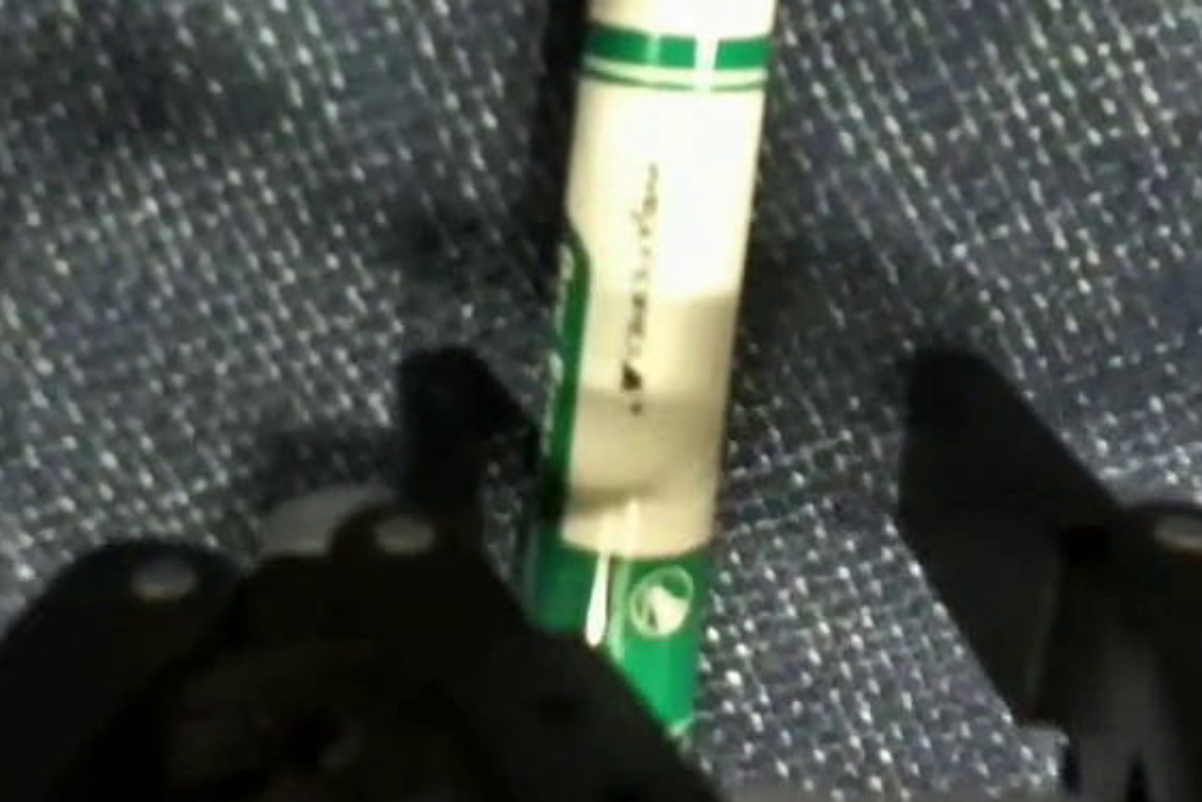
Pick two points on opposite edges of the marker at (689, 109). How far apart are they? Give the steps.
Actual span ≈ 1.7 cm
Opposite edges: (575, 95), (761, 119)
Apparent span = √((761 - 575)² + (119 - 95)²) = 188 px
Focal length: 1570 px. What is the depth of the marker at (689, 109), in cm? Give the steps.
Depth = focal length × actual span / apparent span = 1570 × 1.7 / 188 = 14.2 cm
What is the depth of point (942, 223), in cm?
16.0
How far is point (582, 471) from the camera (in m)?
0.153
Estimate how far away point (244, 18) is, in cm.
14.9
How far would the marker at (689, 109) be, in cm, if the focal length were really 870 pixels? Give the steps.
Depth = focal length × actual span / apparent span = 870 × 1.7 / 188 = 7.9 cm
